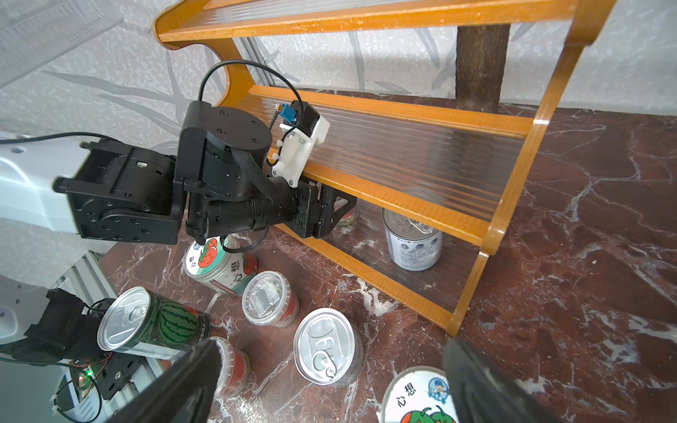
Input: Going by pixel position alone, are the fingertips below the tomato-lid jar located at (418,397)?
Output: no
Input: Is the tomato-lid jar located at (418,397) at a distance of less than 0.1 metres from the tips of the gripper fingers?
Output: no
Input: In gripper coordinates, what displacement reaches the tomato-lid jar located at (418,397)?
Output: right by 0.075 metres, then down by 0.138 metres, then forward by 0.056 metres
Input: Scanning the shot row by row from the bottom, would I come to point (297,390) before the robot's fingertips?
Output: yes
